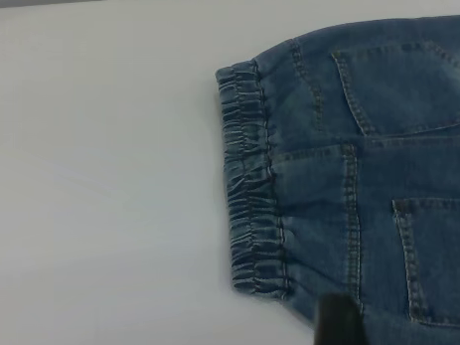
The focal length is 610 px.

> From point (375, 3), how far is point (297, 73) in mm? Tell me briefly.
Just about 168 millimetres.
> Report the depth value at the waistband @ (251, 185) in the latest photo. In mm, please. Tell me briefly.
It's about 520 millimetres away.
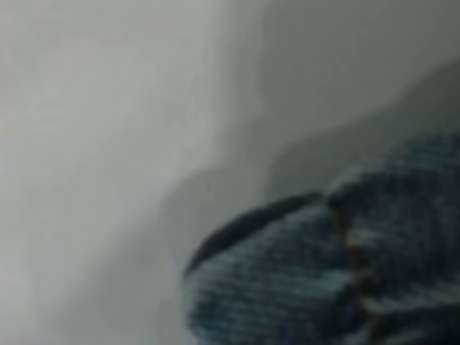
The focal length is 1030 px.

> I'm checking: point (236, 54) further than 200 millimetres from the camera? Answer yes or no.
No.
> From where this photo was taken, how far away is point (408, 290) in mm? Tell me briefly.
The camera is 112 millimetres from point (408, 290).
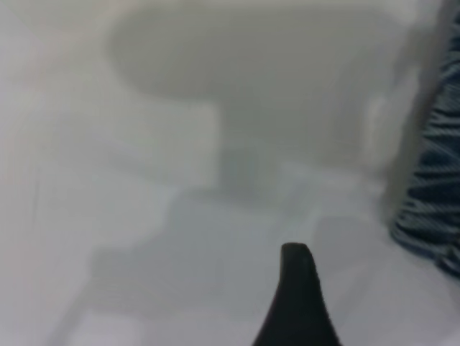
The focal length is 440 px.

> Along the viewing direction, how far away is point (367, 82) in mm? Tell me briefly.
That's 141 millimetres.
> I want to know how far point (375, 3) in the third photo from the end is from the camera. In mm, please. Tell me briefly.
703 millimetres or so.
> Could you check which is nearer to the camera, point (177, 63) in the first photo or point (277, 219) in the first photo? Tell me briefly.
It's point (277, 219) in the first photo.
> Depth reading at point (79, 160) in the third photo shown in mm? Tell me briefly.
Roughly 142 millimetres from the viewpoint.
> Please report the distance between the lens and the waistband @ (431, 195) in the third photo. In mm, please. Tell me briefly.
Somewhere near 133 millimetres.
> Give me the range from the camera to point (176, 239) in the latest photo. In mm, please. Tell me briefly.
Around 149 millimetres.
